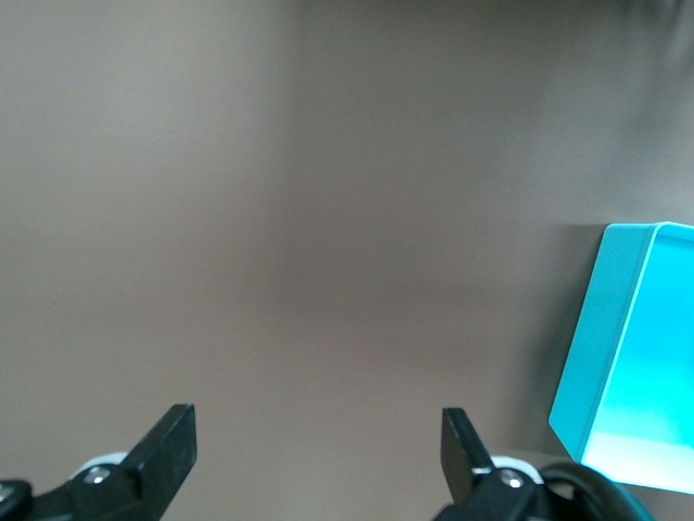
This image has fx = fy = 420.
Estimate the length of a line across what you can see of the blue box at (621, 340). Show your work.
Physical size ≈ 32.0 cm
Edge pixels: (621, 224), (621, 481)
Apparent size = 481 - 224 = 257 px
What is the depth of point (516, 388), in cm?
59.5
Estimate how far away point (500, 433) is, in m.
0.607
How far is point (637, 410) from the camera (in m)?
0.608
